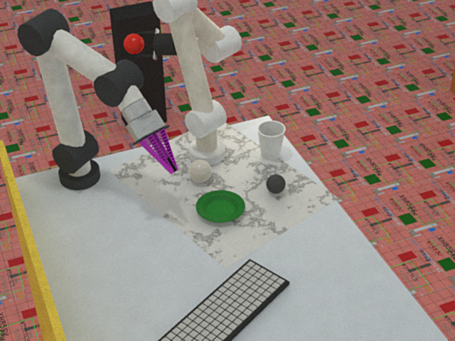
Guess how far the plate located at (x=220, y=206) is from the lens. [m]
Close to 2.25 meters.

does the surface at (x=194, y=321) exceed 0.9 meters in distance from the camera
Yes.

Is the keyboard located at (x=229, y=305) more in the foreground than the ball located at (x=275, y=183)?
Yes.

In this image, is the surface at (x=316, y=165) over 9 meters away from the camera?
No.

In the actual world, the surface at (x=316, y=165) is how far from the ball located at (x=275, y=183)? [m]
Close to 1.43 meters.

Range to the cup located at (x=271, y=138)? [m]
About 2.35 meters from the camera.

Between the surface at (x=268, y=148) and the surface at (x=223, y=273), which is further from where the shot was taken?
The surface at (x=268, y=148) is the more distant one.

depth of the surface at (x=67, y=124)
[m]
Looks like 2.20 meters.

